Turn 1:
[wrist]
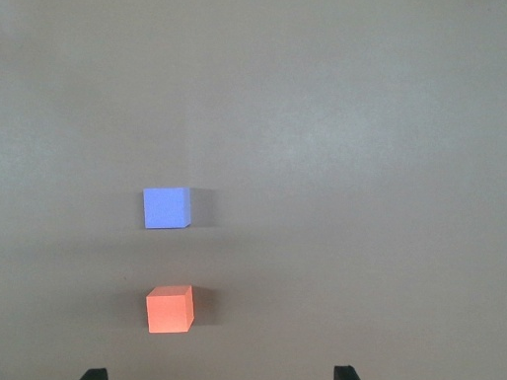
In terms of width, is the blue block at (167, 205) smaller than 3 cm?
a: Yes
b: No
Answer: b
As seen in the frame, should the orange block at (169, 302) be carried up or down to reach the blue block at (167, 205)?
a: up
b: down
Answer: a
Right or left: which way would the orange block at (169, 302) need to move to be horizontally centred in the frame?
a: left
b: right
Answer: b
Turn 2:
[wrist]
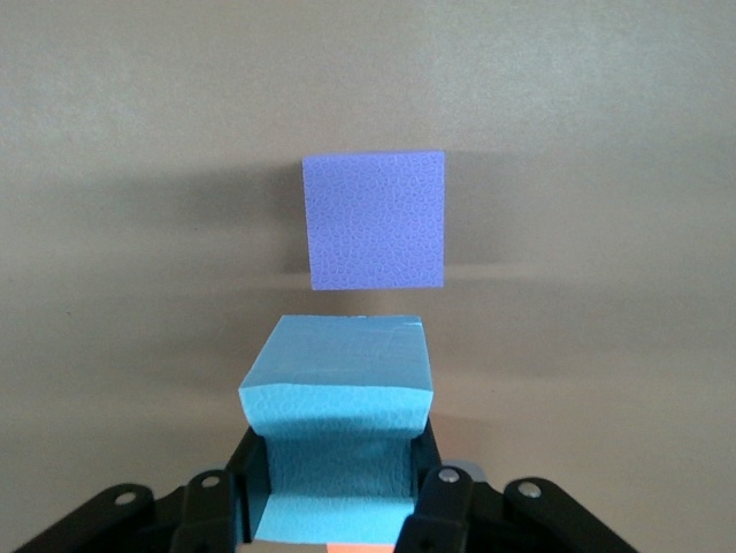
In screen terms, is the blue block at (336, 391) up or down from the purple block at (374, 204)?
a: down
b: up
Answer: a
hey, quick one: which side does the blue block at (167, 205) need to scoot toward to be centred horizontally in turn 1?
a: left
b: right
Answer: b
